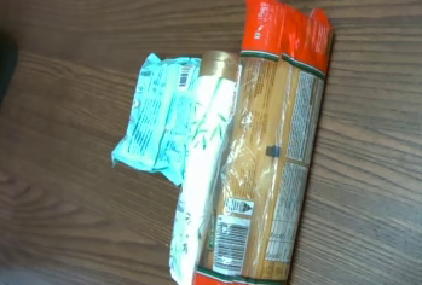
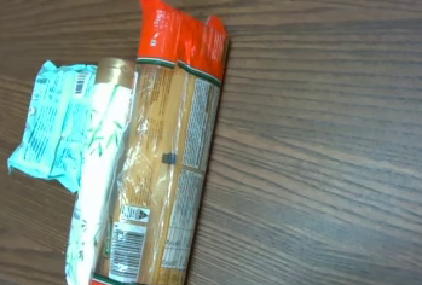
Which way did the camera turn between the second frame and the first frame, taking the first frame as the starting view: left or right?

Right

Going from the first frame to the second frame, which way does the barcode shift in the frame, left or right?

Left

